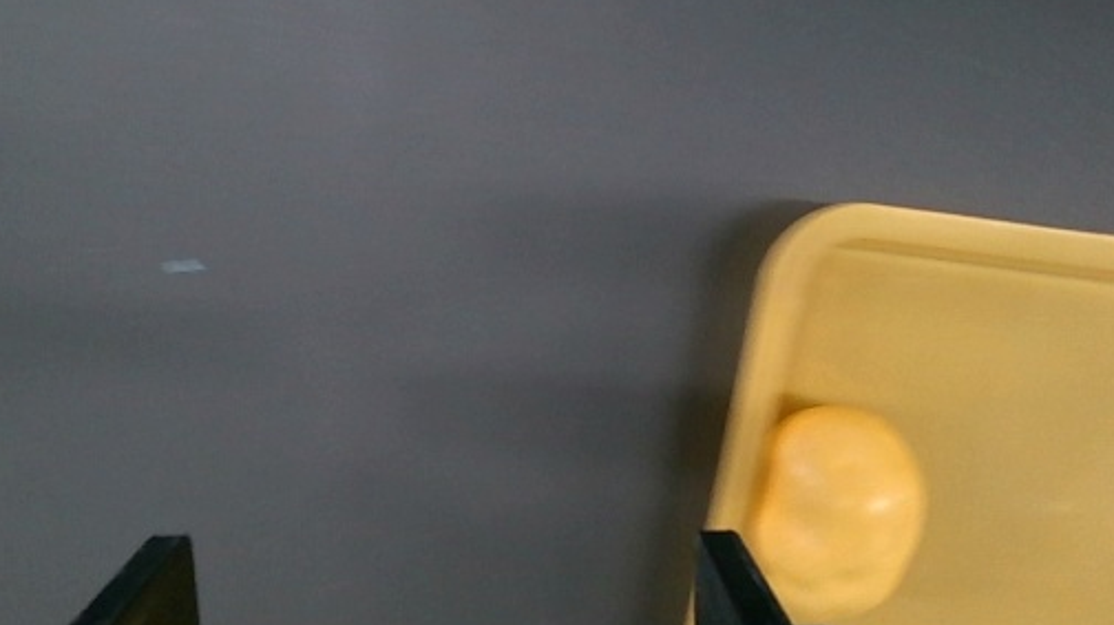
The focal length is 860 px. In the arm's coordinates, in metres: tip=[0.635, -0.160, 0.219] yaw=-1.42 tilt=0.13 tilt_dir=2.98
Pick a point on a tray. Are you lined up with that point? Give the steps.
Tray: pixel (1070, 325)
Spot straight below the gripper: (499, 299)
Error right in the image: about 0.249 m
Error up in the image: about -0.013 m
Image right, in the arm's axes = (cos(yaw), sin(yaw)) = (cos(-1.42), sin(-1.42)) = (0.150, -0.989)
Image up, in the arm's axes = (-sin(yaw), cos(yaw)) = (0.989, 0.150)
Move = error right * image right + error up * image up = 0.249 * (0.150, -0.989) + (-0.013) * (0.989, 0.150) = (0.024, -0.248) m
Goal = tip + move = (0.635, -0.160) + (0.024, -0.248) = (0.659, -0.408) m
Length of the move = sqrt(0.024^2 + (-0.248)^2) = 0.249 m
Lined up (within 0.02 m)? 0.249 >= 0.02, so no
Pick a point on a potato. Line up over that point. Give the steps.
Potato: pixel (843, 506)
Spot straight below the gripper: (499, 299)
Error right in the image: about 0.141 m
Error up in the image: about -0.076 m
Image right, in the arm's axes = (cos(yaw), sin(yaw)) = (cos(-1.42), sin(-1.42)) = (0.150, -0.989)
Image up, in the arm's axes = (-sin(yaw), cos(yaw)) = (0.989, 0.150)
Move = error right * image right + error up * image up = 0.141 * (0.150, -0.989) + (-0.076) * (0.989, 0.150) = (-0.054, -0.151) m
Goal = tip + move = (0.635, -0.160) + (-0.054, -0.151) = (0.581, -0.311) m
Length of the move = sqrt((-0.054)^2 + (-0.151)^2) = 0.160 m
Already lined up (within 0.02 m)? 0.160 >= 0.02, so no
